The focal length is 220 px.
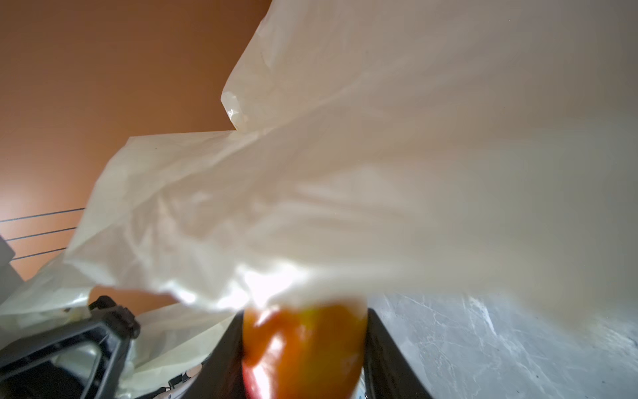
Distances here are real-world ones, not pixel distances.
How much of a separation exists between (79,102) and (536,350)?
2.159 ft

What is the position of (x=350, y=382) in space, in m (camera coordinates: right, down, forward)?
(0.012, 0.056, 0.070)

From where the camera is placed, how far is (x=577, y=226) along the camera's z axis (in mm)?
143

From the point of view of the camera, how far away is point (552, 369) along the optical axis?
0.537 feet

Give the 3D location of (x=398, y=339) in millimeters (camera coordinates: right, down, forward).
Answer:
(112, 176, 287)

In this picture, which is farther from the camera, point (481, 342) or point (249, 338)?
point (481, 342)

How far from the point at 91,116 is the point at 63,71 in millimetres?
68

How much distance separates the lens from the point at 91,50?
36.8 centimetres

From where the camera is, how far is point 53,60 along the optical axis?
0.35 m

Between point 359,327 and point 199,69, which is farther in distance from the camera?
point 199,69

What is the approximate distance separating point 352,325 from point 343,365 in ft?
0.04

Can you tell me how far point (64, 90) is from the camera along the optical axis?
0.37 metres

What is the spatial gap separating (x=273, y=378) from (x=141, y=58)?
52.7cm

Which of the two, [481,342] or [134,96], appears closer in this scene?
[481,342]

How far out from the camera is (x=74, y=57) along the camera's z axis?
361 mm

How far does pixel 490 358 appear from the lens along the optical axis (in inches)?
7.77

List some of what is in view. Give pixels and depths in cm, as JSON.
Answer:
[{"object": "red-yellow mango-like fruit", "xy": [304, 348], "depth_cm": 6.6}]

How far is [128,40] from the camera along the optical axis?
0.39 meters
